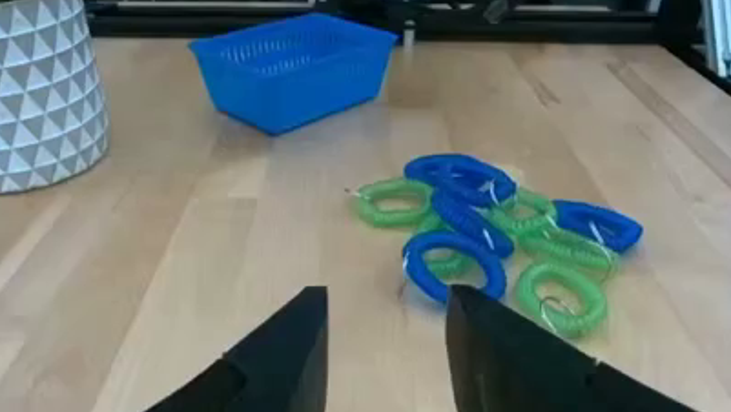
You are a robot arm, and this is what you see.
The left/right gap between the gripper fingers and the blue keychain located at <593, 221> measures 16.1 cm right.
Measured along the approach axis, the fingertips are short of the blue keychain located at <593, 221> by 25.0 cm.
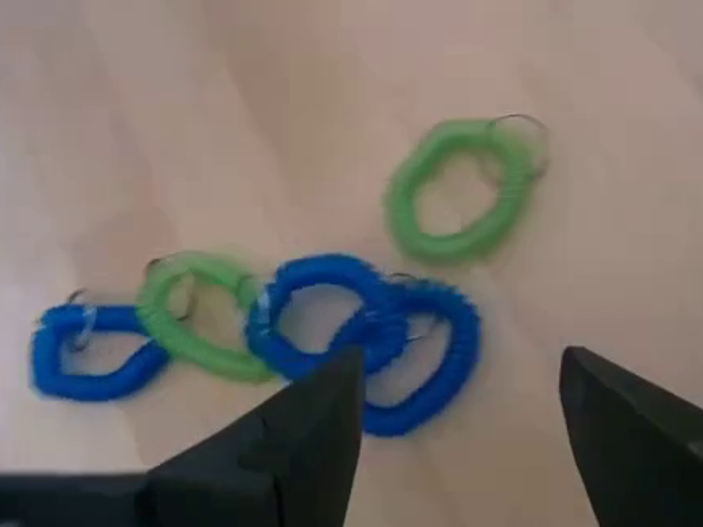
The left/right gap between the gripper fingers and the blue keychain located at <71, 320> measures 14.1 cm left.
Measured along the approach axis, the fingertips are short of the blue keychain located at <71, 320> by 8.3 cm.
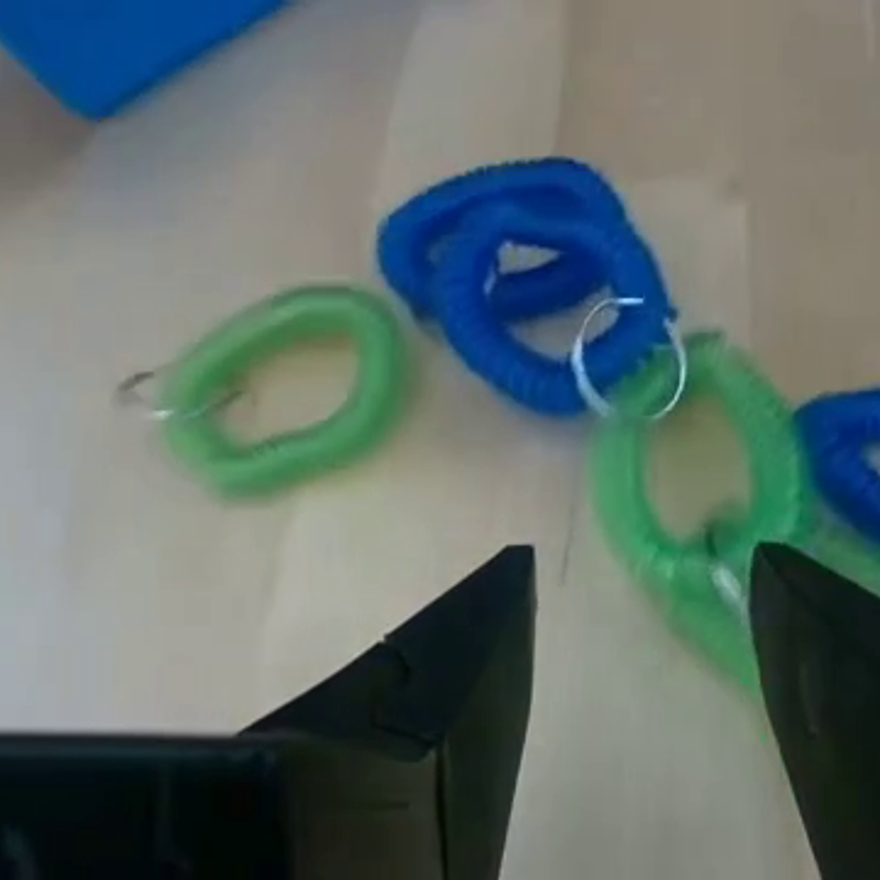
The left/right gap between the gripper fingers and the green coil located at <326, 309> measures 6.2 cm left.
Measured along the approach axis, the fingertips are short of the green coil located at <326, 309> by 8.4 cm.
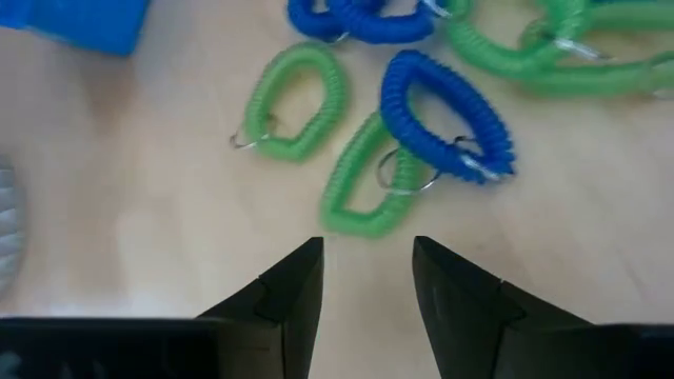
The left/right gap between the gripper fingers and the green coil located at <305, 56> measures 2.6 cm left.
Measured along the approach axis, the fingertips are short of the blue coil located at <411, 67> by 4.0 cm.
